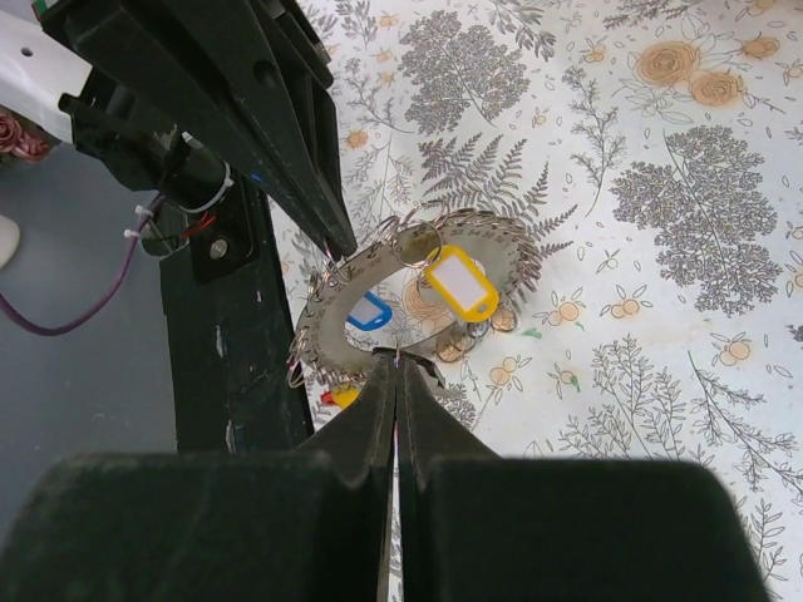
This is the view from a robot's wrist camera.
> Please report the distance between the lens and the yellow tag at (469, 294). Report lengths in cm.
24.2 cm
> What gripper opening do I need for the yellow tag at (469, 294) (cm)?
2.2 cm
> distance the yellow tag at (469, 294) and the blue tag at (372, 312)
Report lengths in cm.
5.4 cm
